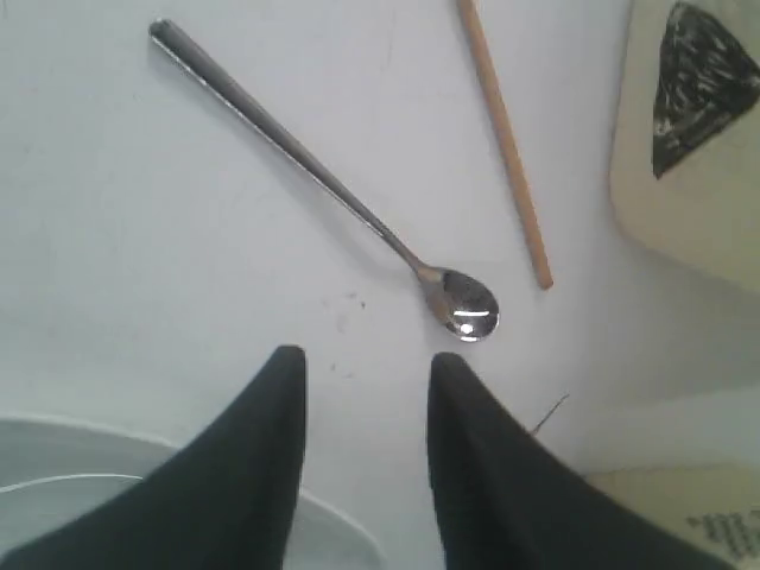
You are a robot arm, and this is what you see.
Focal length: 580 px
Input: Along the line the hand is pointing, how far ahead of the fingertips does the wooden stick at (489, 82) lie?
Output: About 180 mm
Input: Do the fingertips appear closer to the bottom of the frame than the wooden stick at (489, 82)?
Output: Yes
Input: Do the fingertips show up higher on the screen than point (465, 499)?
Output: Yes
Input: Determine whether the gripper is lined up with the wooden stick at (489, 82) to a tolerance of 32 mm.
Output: No
